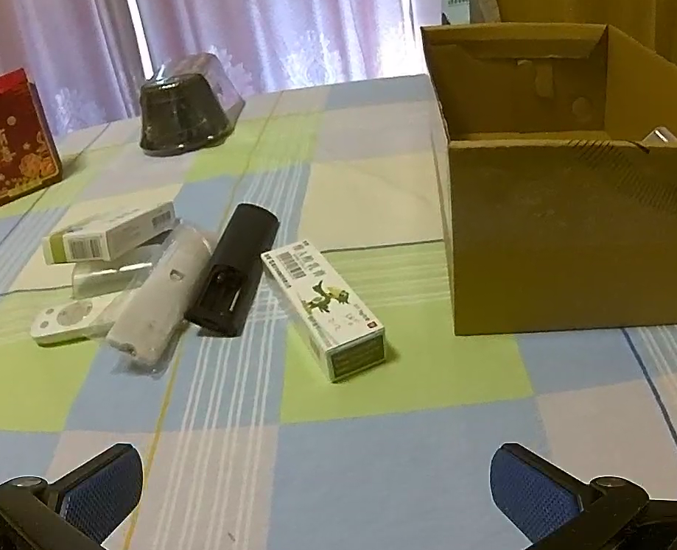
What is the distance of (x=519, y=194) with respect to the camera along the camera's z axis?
0.917 ft

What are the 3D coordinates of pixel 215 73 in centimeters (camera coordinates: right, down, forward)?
(-16.3, -27.5, 70.0)

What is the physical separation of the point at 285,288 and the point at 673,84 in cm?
35.4

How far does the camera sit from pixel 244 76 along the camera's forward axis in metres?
1.605

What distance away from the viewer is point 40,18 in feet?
4.608

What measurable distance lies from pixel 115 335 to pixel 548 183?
283mm

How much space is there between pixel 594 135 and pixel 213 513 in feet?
1.792

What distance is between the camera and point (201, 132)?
0.661m

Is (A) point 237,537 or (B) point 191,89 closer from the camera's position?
(A) point 237,537

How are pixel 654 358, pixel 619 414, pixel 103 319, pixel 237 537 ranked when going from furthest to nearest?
pixel 103 319 > pixel 654 358 > pixel 619 414 > pixel 237 537

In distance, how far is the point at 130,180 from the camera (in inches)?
24.56

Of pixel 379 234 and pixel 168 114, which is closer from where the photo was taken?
pixel 379 234

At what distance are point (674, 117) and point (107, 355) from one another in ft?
1.595

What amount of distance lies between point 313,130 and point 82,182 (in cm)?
30.1

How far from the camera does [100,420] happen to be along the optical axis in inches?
12.53

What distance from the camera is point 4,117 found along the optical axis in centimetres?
58.3

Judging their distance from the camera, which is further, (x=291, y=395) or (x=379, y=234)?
(x=379, y=234)

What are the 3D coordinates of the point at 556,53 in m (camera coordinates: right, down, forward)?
(0.232, -0.238, 0.522)

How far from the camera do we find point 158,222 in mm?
484

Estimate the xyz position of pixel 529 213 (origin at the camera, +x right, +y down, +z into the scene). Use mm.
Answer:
(103, -34, 285)

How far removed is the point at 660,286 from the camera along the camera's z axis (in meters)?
0.301

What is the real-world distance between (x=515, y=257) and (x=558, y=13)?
0.633m

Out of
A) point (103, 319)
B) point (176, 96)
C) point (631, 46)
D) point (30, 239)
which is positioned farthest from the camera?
point (176, 96)
